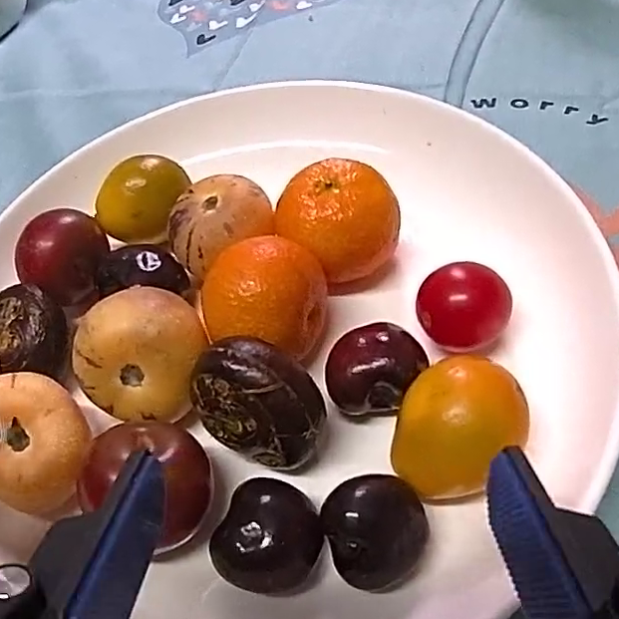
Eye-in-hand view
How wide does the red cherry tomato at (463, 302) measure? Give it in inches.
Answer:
1.2
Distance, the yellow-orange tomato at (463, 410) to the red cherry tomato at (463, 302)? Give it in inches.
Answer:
1.7
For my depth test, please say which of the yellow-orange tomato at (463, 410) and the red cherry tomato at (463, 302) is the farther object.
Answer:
red cherry tomato
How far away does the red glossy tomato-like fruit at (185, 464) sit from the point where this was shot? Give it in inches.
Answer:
6.4
